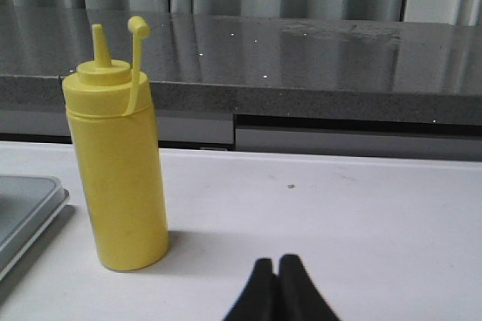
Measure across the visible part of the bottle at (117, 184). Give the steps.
Real size ~ 19.2 cm
Edge pixels: (103, 32), (125, 270)
Apparent size = sqrt((125 - 103)**2 + (270 - 32)**2) = 239 px
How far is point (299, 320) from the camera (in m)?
0.08
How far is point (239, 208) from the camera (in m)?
0.47
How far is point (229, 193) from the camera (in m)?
0.50
